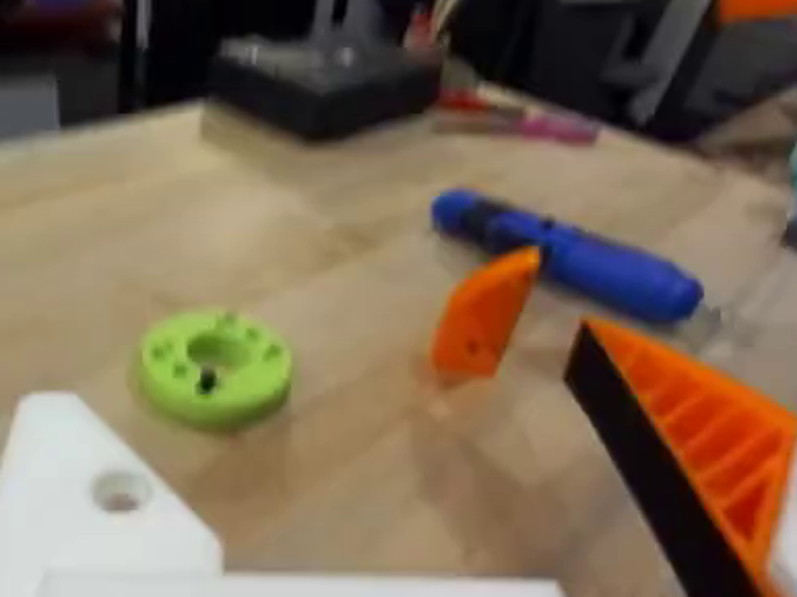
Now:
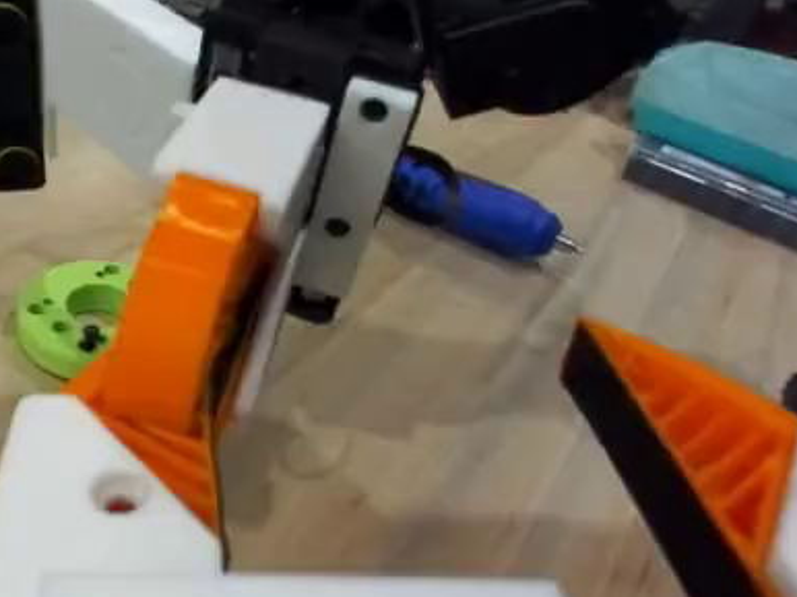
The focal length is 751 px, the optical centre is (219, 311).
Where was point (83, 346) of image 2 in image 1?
[200, 387]
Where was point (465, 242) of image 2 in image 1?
[596, 306]
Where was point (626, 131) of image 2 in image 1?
[786, 194]
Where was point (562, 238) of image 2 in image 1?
[705, 303]
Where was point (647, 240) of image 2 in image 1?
out of view
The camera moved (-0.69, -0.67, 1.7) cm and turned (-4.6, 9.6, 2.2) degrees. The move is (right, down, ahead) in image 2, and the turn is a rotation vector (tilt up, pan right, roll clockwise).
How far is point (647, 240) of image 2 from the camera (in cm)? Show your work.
In image 1: out of view, so can't triangulate
Depth by eye ≈ 64.9 cm
